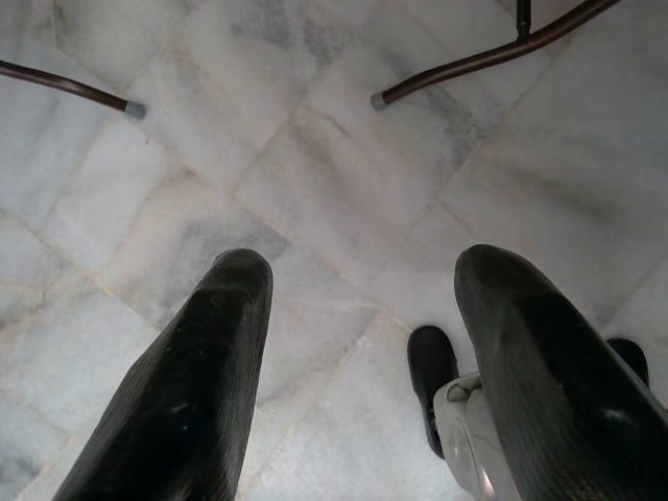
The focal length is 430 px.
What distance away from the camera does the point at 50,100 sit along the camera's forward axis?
76.3cm

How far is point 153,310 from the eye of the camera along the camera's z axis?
700mm

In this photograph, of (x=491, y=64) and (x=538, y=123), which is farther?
(x=538, y=123)

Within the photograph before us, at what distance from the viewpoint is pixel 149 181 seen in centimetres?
72.3

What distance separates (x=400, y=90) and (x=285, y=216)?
10.46 inches

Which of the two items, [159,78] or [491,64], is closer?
[491,64]

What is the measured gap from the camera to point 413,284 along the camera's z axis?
66.2cm

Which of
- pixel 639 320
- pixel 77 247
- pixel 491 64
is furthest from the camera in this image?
pixel 77 247

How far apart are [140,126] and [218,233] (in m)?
0.241

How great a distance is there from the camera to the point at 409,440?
2.099 ft

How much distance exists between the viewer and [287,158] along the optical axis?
704 mm

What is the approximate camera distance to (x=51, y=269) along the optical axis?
72.5cm

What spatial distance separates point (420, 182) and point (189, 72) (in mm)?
444

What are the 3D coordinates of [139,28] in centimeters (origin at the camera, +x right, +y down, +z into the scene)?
(-35.7, -40.1, 75.9)

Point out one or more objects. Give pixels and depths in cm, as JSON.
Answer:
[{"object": "tiled floor", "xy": [312, 157], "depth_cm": 70.0}]

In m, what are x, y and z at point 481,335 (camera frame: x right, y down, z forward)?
(0.030, 0.018, 0.088)

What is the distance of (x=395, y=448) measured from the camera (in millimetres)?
640

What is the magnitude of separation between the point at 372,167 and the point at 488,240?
218 millimetres
